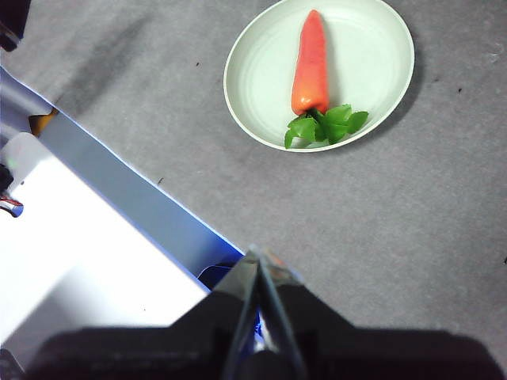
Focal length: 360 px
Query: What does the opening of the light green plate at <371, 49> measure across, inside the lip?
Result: Around 19 cm
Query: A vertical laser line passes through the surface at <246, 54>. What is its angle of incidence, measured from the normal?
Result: Around 51 degrees
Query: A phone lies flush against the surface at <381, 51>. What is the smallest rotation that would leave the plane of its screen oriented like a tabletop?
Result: Around 22 degrees
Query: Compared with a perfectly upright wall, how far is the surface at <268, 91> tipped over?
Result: Around 88 degrees
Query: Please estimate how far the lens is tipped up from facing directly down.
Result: Around 24 degrees
